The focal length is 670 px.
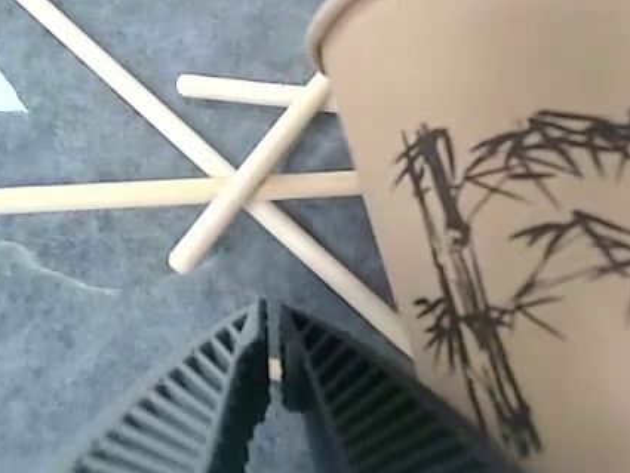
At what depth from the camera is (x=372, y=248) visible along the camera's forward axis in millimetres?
158

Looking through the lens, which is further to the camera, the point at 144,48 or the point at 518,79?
the point at 144,48

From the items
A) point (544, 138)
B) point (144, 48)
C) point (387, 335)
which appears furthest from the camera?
point (144, 48)

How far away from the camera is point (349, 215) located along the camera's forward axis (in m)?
0.159

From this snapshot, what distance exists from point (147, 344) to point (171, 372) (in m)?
0.049

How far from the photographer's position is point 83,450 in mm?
88

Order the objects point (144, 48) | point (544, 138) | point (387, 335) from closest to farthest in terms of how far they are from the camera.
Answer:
point (544, 138)
point (387, 335)
point (144, 48)

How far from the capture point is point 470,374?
0.333 feet

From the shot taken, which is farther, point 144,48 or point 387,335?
point 144,48

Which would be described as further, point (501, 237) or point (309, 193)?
point (309, 193)

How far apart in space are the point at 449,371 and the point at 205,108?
94 mm

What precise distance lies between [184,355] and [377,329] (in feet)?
0.180

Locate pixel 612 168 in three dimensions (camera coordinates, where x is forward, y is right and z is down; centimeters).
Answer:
(8.8, 4.0, -0.9)

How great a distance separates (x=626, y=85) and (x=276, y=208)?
0.086 metres

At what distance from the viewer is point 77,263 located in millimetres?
157

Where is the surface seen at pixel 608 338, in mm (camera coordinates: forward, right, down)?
(90, 39, 14)

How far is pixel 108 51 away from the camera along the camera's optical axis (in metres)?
0.170

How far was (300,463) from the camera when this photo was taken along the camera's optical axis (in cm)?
14.6

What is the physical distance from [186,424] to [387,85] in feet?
0.187

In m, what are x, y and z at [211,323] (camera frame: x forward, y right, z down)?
(0.152, -0.023, 0.020)

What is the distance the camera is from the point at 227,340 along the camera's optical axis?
0.118 meters

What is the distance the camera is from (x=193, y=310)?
0.506 ft

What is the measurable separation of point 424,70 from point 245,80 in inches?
3.18
